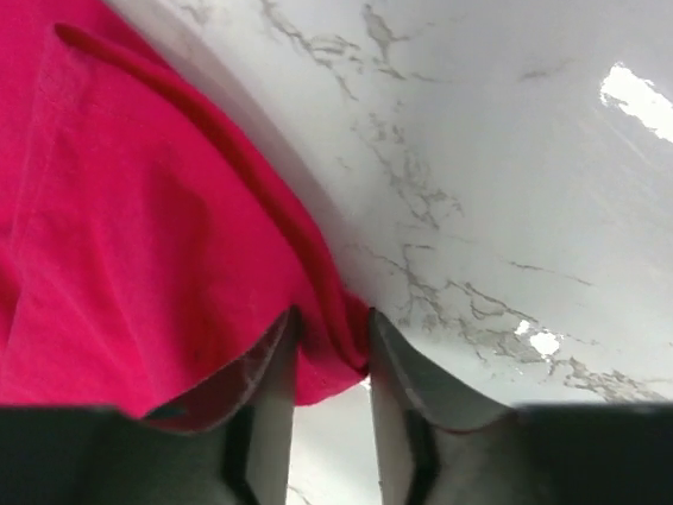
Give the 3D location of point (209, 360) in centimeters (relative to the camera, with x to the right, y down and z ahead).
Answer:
(-4.6, 4.0, 17.0)

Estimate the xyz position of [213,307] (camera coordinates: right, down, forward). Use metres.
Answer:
(-0.043, 0.019, 0.162)

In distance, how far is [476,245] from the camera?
130 mm

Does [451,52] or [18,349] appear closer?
[451,52]

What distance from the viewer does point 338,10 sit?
0.118 meters

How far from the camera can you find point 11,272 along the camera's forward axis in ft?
0.667

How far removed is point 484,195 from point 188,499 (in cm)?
10.1

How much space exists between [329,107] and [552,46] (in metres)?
0.057

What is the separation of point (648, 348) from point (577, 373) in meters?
0.020

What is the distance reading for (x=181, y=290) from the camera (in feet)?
0.526

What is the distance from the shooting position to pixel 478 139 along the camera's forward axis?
0.118 meters

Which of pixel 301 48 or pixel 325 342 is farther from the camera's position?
pixel 325 342

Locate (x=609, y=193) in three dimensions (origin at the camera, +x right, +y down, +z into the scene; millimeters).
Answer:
(67, -15, 113)

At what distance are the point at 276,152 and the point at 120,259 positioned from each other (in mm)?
70

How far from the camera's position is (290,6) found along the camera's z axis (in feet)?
0.399

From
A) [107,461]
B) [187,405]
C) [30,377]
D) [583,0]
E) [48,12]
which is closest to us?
[107,461]

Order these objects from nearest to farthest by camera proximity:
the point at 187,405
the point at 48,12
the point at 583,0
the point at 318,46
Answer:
1. the point at 187,405
2. the point at 583,0
3. the point at 318,46
4. the point at 48,12

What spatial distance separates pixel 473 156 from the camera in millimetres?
121

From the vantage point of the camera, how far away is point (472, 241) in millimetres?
130

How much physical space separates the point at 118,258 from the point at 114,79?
6.0 centimetres

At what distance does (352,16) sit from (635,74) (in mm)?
67

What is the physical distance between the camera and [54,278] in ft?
0.597

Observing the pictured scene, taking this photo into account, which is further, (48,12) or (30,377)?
(30,377)
